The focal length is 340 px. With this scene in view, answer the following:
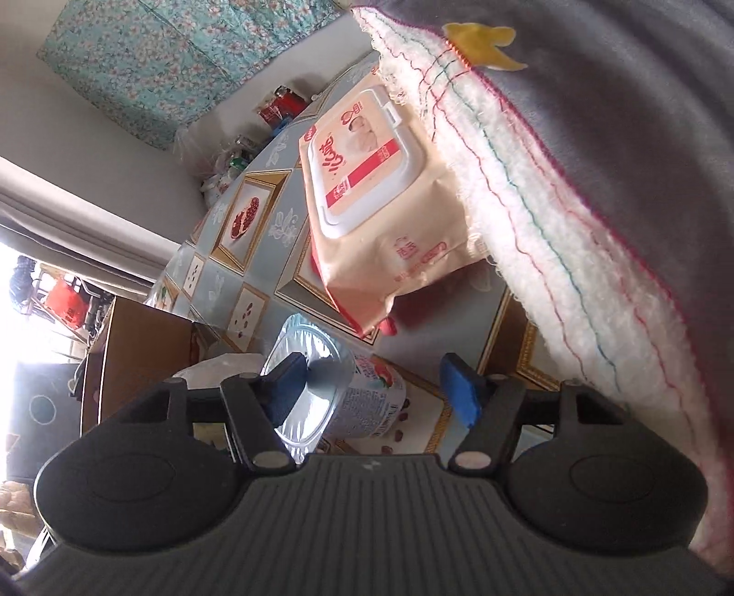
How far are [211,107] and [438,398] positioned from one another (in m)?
1.83

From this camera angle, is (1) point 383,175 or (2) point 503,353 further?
(1) point 383,175

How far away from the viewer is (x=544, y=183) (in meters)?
0.11

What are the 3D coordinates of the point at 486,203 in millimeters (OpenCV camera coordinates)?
(48, -32, 139)

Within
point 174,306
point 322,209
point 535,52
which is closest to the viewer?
point 535,52

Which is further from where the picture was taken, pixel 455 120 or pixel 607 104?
pixel 455 120

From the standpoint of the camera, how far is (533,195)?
115mm

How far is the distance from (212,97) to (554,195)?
183.1cm

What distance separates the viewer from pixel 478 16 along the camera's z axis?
0.523 ft

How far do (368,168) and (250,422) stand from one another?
0.16 m

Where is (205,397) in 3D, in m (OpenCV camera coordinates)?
(-0.044, 0.031, 0.079)

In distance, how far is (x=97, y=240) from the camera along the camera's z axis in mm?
1295

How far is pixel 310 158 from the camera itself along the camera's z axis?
0.25 m

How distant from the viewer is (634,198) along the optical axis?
0.293ft

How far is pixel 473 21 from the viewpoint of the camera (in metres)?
0.16

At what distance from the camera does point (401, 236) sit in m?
0.18

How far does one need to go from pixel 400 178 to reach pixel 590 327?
0.12 metres

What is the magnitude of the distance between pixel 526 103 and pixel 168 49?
1787 mm

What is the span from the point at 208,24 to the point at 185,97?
41.6 cm

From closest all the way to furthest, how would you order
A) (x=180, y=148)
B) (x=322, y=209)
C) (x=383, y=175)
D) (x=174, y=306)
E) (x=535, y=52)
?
1. (x=535, y=52)
2. (x=383, y=175)
3. (x=322, y=209)
4. (x=174, y=306)
5. (x=180, y=148)

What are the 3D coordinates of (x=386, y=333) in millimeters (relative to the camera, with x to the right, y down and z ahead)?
(9, 34, 212)

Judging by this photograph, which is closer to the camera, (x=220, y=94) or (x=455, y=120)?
(x=455, y=120)

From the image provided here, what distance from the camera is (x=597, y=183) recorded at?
97 mm
